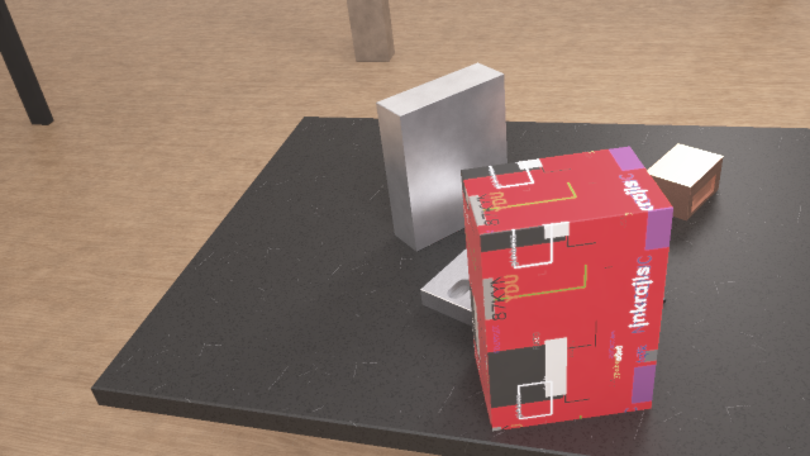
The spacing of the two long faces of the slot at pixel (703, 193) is 0.025 m.
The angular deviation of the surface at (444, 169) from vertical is 0°.
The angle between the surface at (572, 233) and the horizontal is 90°.
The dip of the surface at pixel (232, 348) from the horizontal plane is 0°.
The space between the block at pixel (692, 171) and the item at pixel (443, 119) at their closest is 0.170 m.
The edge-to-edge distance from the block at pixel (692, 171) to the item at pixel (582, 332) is 0.233 m.
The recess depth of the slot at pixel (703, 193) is 0.004 m.
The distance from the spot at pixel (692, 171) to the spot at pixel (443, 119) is 0.323 m.
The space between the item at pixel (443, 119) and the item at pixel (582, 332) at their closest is 0.199 m.
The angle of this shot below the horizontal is 34°.
